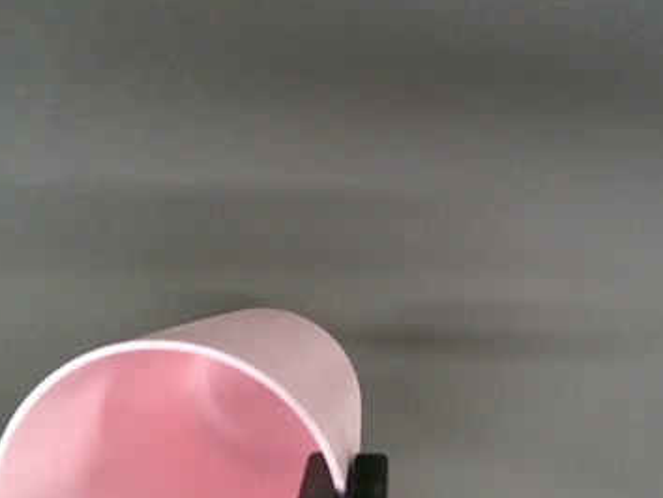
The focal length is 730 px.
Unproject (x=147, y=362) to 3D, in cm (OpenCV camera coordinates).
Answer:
(-5.2, 3.2, 21.0)

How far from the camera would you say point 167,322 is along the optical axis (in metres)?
0.297

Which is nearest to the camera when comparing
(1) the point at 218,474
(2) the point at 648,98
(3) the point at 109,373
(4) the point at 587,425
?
(3) the point at 109,373

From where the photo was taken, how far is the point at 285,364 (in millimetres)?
168

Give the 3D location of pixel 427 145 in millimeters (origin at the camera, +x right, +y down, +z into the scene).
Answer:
(37, -40, 276)

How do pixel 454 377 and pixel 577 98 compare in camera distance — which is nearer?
pixel 577 98

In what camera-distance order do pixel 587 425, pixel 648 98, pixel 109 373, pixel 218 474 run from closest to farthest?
1. pixel 109 373
2. pixel 218 474
3. pixel 648 98
4. pixel 587 425

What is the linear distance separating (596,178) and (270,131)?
127 millimetres

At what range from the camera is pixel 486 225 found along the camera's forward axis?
27.9 centimetres

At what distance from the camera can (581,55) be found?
266mm

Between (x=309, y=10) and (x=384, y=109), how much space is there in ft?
0.151

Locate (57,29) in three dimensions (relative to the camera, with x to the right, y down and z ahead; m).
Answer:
(-0.104, -0.083, 0.281)

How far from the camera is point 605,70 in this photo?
0.266 metres

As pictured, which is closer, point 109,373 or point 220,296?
point 109,373

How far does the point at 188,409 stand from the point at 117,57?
139 mm

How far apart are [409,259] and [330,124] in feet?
0.198

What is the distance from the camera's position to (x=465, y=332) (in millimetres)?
287

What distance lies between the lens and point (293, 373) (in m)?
0.165

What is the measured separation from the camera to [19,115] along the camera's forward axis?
0.288m

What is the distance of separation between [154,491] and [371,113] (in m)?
0.154

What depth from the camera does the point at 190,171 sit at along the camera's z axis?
0.937ft

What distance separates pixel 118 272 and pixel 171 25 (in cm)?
9.8

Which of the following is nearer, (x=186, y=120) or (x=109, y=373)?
(x=109, y=373)
